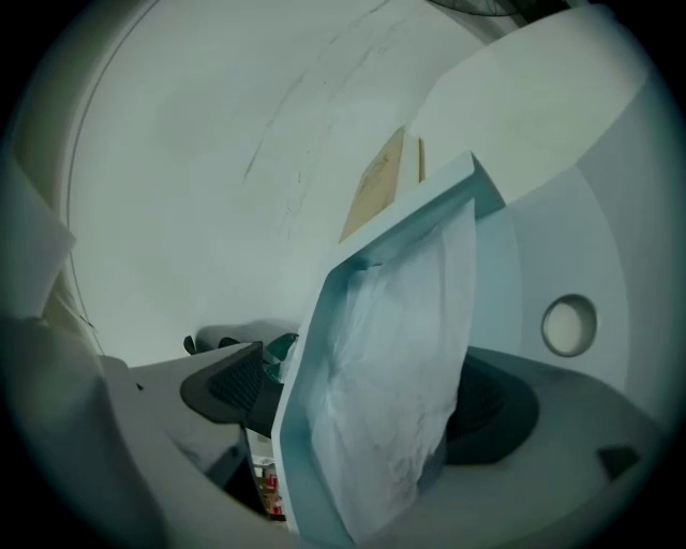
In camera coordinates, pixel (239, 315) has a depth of 0.50 meters.
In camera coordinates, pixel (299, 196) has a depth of 0.39 meters.
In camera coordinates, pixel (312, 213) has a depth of 0.41 meters.
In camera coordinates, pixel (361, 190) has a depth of 0.30 meters.
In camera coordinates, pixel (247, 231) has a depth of 0.40 meters.
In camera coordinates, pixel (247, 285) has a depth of 0.46 meters.
